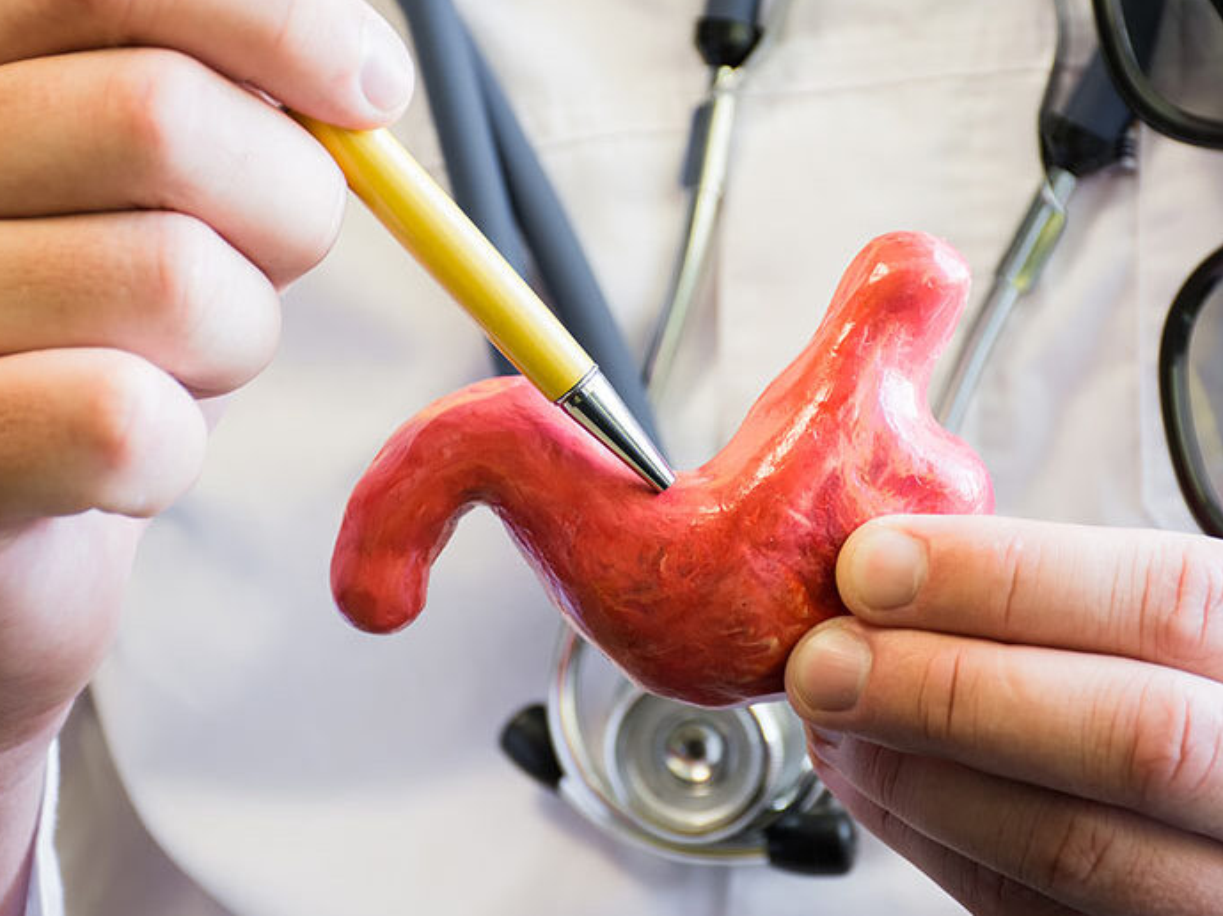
Could a parallel gripper set to 2 cm close around the pen barrel at pixel x=457, y=254?
1. Yes
2. No
1
How far are the pen barrel at pixel x=457, y=254 and the red stomach model at pixel x=719, y=517 from each other?
1. 4.8 cm
2. 3.1 cm
1
Roughly how long would you say the red stomach model at pixel x=719, y=517 is?
1. 13.6 cm
2. 8.0 cm
3. 4.7 cm
4. 22.9 cm
2
what depth is the red stomach model at pixel x=719, y=517 at
1. 34.9 cm
2. 24.9 cm
2
